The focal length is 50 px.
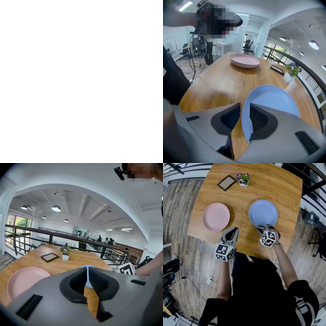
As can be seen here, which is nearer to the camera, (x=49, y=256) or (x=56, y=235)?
(x=49, y=256)

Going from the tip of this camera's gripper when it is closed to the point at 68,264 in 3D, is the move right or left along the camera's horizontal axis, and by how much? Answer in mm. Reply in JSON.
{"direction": "left", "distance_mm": 150}

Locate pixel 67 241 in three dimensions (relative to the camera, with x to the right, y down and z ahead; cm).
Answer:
(-143.0, -33.5, 478.7)

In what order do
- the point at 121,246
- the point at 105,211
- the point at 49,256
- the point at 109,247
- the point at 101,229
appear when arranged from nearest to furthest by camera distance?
the point at 49,256 → the point at 109,247 → the point at 105,211 → the point at 121,246 → the point at 101,229

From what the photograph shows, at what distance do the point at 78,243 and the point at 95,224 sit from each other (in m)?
3.211

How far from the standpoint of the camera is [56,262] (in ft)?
1.382

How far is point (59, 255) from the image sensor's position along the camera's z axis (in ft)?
1.805

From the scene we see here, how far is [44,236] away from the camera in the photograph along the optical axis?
473.6cm

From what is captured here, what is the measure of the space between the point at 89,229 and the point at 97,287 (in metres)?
5.825

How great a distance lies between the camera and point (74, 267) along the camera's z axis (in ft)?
1.361

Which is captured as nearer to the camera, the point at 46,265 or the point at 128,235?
the point at 46,265

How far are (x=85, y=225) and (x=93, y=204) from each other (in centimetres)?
261.0

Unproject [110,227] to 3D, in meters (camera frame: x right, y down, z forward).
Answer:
(3.537, -2.079, 5.062)

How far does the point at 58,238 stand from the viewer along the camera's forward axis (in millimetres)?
4851

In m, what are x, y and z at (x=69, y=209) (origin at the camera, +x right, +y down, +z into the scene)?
(-1.287, -3.528, 4.234)

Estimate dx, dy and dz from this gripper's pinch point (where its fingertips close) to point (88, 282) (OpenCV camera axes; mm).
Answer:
(17, 205, 161)

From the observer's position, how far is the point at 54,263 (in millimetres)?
398

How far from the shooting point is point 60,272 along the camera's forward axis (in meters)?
0.318

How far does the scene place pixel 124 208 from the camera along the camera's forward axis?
89.9 centimetres

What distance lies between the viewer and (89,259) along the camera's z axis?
656 millimetres

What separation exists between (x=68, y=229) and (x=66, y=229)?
0.556ft

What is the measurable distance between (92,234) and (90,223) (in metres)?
1.407

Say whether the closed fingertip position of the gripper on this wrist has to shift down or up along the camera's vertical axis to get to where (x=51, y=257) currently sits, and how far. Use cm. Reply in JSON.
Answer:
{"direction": "down", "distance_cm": 7.8}

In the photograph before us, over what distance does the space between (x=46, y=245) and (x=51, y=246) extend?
7.8 centimetres

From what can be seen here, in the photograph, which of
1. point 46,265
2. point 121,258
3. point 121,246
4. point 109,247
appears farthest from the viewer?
point 121,246

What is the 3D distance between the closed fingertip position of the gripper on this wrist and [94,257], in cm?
67.7

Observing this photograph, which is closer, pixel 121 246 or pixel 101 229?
pixel 121 246
